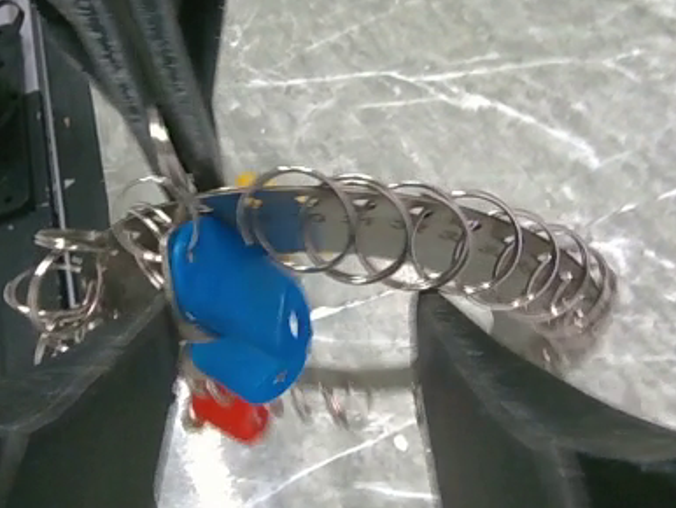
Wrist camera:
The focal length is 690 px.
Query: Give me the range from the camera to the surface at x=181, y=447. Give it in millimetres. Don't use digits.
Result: three hundred eighty-three millimetres
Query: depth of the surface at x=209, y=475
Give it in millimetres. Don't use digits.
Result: three hundred seventy-four millimetres
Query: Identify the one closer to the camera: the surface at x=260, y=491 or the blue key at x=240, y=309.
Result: the blue key at x=240, y=309
